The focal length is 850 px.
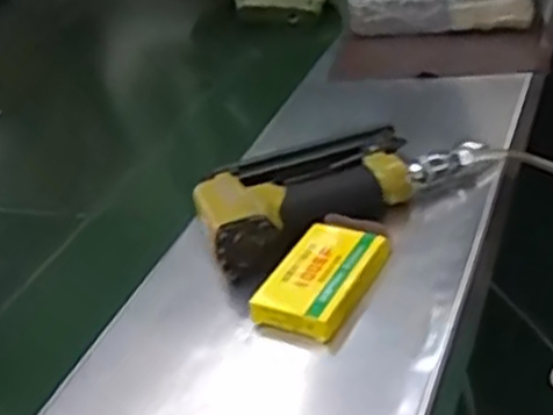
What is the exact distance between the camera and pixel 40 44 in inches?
82.23

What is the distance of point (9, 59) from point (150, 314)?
65.47 inches

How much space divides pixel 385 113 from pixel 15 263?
1.366ft

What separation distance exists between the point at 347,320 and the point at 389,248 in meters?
0.078

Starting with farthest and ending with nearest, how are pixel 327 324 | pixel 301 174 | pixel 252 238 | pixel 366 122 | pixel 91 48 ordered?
pixel 91 48
pixel 366 122
pixel 301 174
pixel 252 238
pixel 327 324

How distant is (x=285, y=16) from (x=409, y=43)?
0.902ft

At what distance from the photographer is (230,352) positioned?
1.932 feet

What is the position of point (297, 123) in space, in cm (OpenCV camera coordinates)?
(2.5, -9.5, 96.7)

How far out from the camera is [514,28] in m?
0.956

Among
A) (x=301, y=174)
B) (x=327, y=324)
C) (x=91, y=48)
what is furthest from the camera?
(x=91, y=48)

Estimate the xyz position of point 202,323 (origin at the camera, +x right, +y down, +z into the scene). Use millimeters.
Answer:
(-52, 83, 614)

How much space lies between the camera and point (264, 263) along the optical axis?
25.65 inches

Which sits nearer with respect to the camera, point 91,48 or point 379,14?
point 379,14

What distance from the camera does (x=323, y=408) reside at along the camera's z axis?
0.531 meters

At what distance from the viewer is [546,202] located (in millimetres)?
1313

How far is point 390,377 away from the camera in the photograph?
55.3cm

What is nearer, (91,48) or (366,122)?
(366,122)

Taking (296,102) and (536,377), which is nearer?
(536,377)

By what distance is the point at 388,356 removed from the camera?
0.567 meters

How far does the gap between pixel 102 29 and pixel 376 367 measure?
1.610 meters

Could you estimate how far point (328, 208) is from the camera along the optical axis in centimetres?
66.7

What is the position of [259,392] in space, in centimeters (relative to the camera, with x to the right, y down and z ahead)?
(-1.1, 11.9, 54.9)

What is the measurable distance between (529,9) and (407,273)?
0.452m
